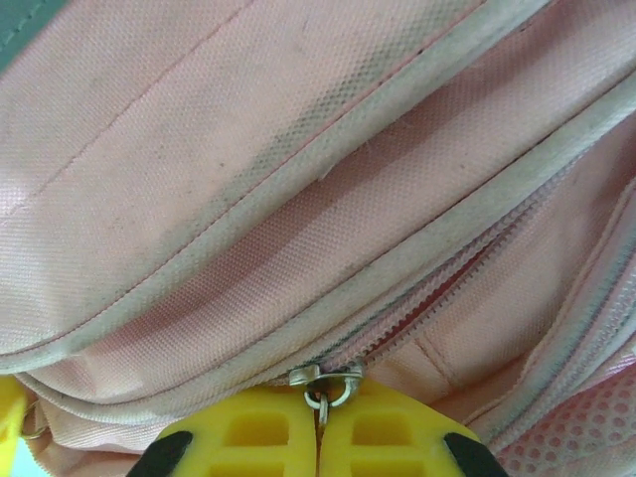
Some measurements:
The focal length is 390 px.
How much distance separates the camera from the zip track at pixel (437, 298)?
83 mm
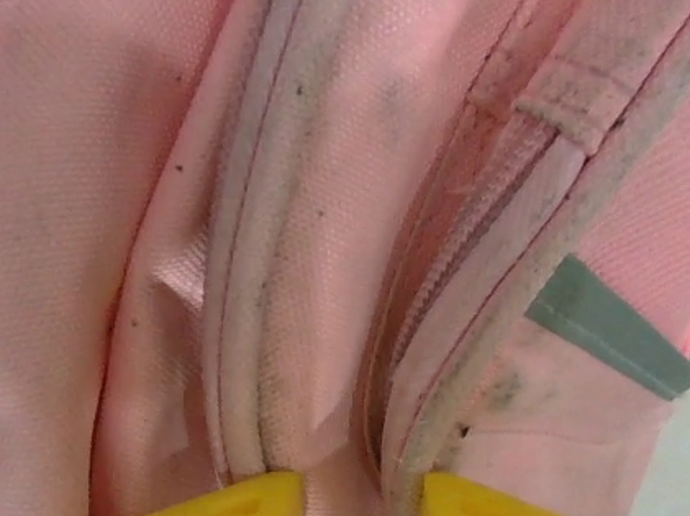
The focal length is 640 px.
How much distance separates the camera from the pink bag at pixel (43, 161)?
76 mm
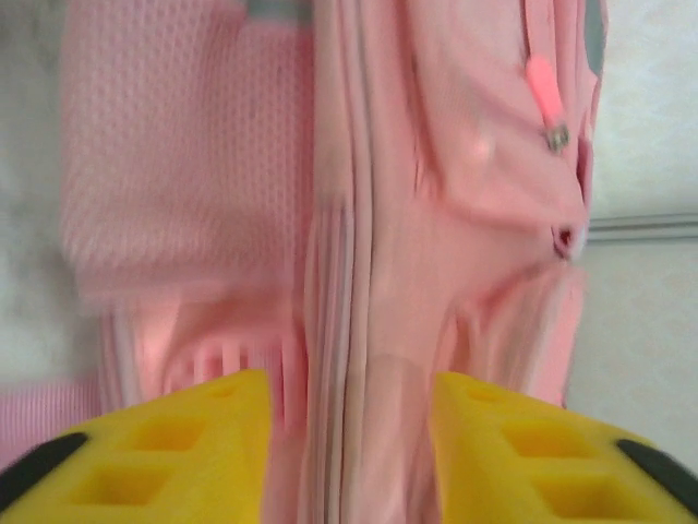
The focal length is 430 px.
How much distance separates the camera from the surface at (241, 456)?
71 mm
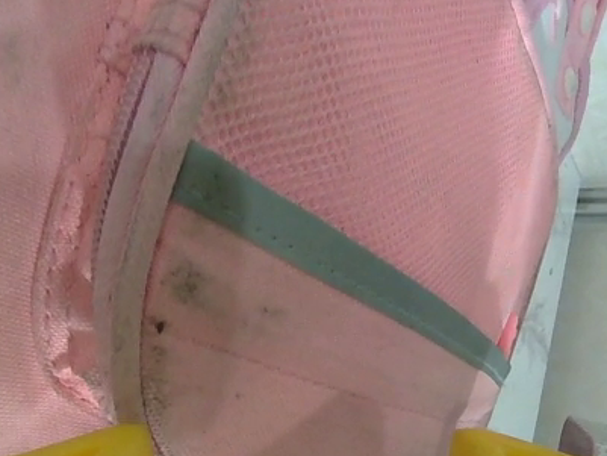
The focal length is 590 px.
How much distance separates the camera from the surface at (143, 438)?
85 mm
